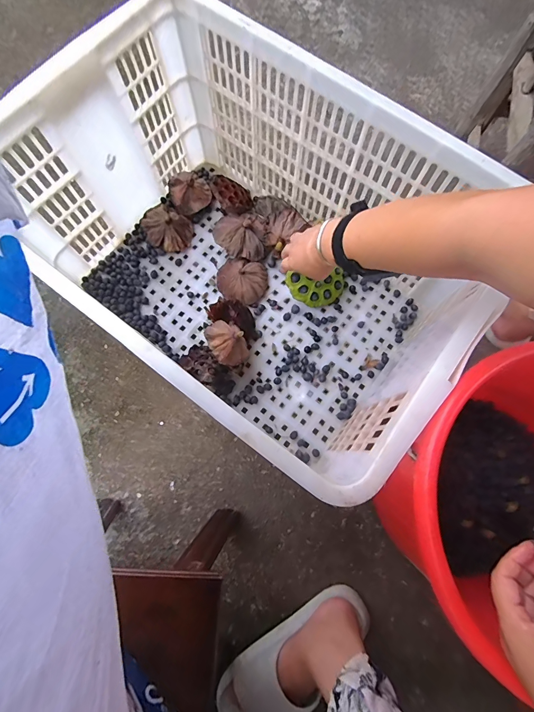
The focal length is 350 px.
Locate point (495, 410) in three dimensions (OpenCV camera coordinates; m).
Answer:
(0.342, 0.082, 0.521)

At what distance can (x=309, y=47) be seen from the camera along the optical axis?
33.39 inches

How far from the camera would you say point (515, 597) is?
0.283m

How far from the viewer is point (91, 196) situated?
22.40 inches

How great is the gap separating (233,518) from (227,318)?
33.4cm

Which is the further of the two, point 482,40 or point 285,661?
point 482,40

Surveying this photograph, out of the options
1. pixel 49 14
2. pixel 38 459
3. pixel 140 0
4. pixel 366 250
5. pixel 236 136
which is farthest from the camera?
pixel 49 14

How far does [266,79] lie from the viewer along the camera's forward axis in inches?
19.29

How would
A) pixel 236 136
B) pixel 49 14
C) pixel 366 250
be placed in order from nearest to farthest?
pixel 366 250
pixel 236 136
pixel 49 14

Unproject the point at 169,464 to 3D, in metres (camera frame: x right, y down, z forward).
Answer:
(-0.167, 0.186, 0.601)

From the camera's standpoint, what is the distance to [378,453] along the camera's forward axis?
0.324 metres

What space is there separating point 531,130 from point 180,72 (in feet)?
1.722

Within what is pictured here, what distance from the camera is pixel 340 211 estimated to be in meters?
0.611

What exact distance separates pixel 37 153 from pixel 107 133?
0.112m

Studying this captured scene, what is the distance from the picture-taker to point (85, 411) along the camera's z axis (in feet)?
2.016

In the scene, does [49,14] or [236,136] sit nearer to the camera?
[236,136]

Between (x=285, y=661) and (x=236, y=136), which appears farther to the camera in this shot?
(x=236, y=136)

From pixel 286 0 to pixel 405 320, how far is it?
880mm

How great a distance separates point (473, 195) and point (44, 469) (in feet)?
1.056

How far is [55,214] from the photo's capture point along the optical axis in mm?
539

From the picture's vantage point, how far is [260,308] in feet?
2.129

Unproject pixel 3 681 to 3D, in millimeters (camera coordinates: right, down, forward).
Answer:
(-72, 89, 97)

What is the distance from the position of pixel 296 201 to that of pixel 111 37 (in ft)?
1.151
